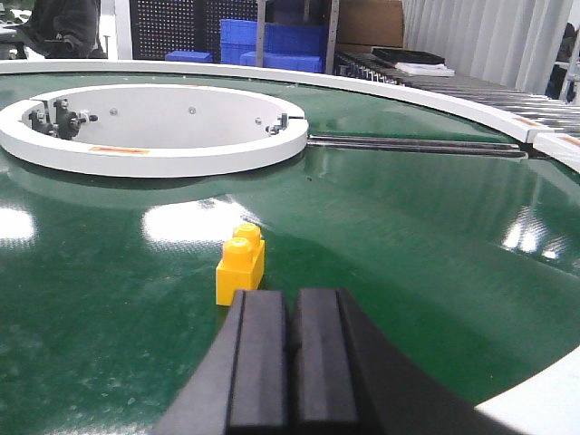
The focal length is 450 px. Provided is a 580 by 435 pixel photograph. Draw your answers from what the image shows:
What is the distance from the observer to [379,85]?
4.962ft

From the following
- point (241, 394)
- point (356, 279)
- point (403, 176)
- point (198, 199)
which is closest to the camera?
point (241, 394)

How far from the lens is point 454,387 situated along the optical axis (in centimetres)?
32.9

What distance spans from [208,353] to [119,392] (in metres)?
0.252

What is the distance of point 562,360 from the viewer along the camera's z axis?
357 millimetres

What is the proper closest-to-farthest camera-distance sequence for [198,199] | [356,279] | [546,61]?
[356,279]
[198,199]
[546,61]

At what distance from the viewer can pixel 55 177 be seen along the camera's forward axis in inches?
25.57

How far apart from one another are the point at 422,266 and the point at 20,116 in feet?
2.361

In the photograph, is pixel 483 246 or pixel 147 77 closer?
pixel 483 246

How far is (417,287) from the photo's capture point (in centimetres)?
44.5

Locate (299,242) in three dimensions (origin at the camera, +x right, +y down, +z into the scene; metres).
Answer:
(0.013, 0.045, 0.516)

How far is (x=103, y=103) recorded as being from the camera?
1112 millimetres

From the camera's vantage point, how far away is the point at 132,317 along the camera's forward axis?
0.377 m

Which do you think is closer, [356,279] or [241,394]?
[241,394]

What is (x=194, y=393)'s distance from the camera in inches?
3.26

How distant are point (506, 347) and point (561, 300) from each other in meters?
0.113

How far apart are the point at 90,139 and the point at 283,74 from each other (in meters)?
0.831

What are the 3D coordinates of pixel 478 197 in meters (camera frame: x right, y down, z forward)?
(0.292, -0.010, 0.691)

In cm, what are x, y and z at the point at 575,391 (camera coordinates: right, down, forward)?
(20.1, 13.2, 31.5)

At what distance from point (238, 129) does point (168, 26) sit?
364.1 centimetres

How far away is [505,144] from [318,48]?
7.898ft

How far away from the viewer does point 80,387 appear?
0.307 meters

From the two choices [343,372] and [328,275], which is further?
[328,275]
